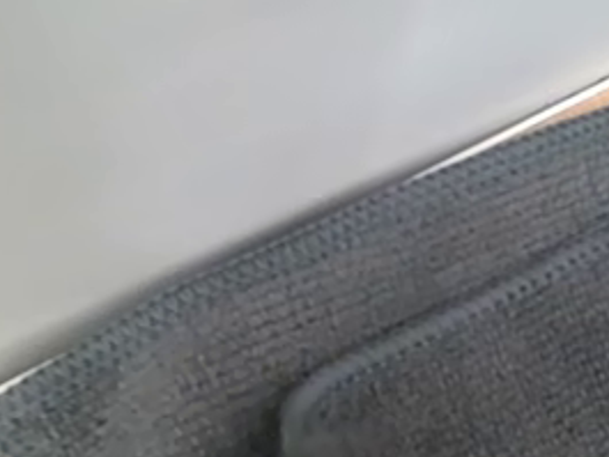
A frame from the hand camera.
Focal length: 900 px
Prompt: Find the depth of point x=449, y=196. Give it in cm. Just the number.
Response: 13.8

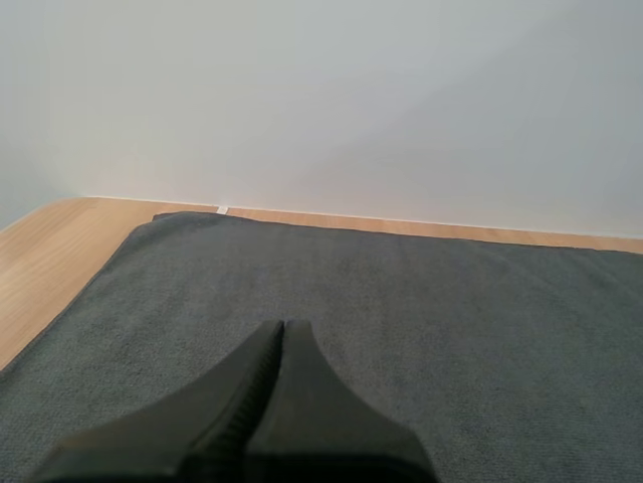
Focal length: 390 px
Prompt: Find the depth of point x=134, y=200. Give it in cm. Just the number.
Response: 49.3

